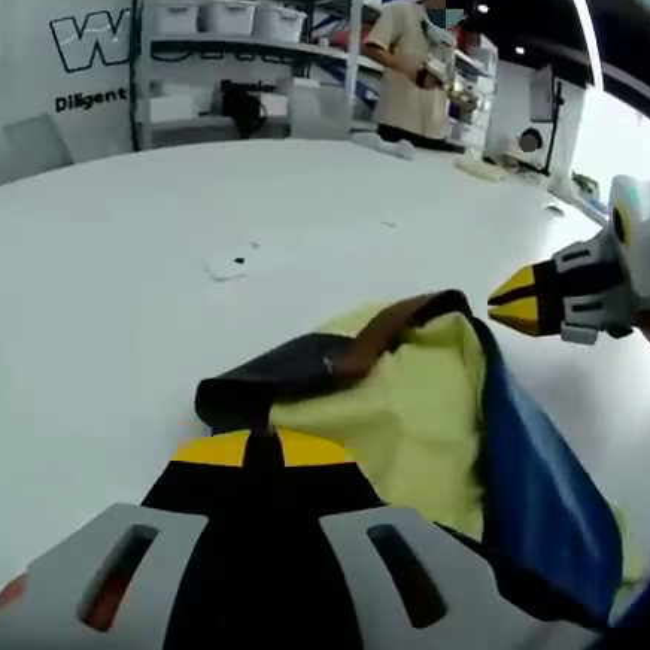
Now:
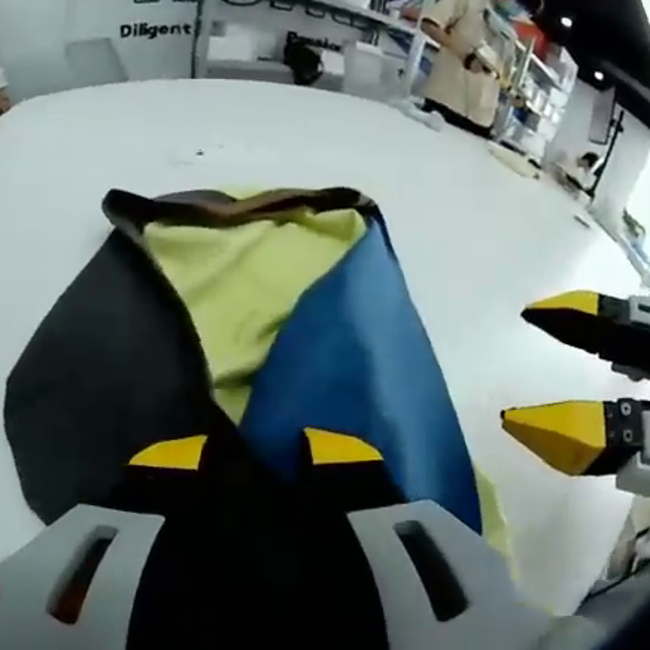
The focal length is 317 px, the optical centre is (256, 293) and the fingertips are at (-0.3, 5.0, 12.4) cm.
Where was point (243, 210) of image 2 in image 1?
[372, 357]
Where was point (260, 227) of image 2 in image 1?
[382, 363]
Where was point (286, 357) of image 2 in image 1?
[512, 504]
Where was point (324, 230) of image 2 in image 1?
[436, 342]
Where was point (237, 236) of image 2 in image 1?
[373, 387]
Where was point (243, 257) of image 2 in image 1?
[392, 413]
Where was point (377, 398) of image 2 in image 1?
[564, 501]
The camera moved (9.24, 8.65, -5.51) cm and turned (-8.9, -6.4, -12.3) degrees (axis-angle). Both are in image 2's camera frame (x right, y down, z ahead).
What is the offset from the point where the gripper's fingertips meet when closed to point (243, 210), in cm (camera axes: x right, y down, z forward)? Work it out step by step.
Match in image 1: (372, 357)
Lens distortion: small
With the camera's turn undone = (372, 357) rotated by (8.9, 6.4, 12.3) degrees = (399, 336)
Shift in x = 399 - 243 = 156 px
Pixels from centre = 399 - 256 = 143 px
Depth = (focal length × move right - pixels from centre × move ahead) / shift = (317 × 9.24 - 143 × (-5.51)) / 156 = (2929.08 - (-787.93)) / 156 = 3717.01 / 156 = 23.8 cm
Right of the camera ≈ -1.0 cm
Down from the camera ≈ -6.4 cm
From the fingertips = (right, down, depth) - fingertips = (-1.0, -6.4, 23.8) - (-0.3, 5.0, 12.4) = (-0.7, -11.4, 11.4) cm
Between the fingers? no
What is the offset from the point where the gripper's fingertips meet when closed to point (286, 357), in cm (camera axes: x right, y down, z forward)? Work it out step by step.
Match in image 1: (512, 504)
Lens distortion: too large to triangulate
Depth ≈ 14.1 cm
Right of the camera = (x - centre x) × depth / focal length = (286 - 256) × 14.1 / 317 = 1.3 cm
Down from the camera = (y - centre y) × depth / focal length = (357 - 293) × 14.1 / 317 = 2.8 cm
From the fingertips = (right, down, depth) - fingertips = (1.3, 2.8, 14.1) - (-0.3, 5.0, 12.4) = (1.6, -2.2, 1.7) cm
Between the fingers? no
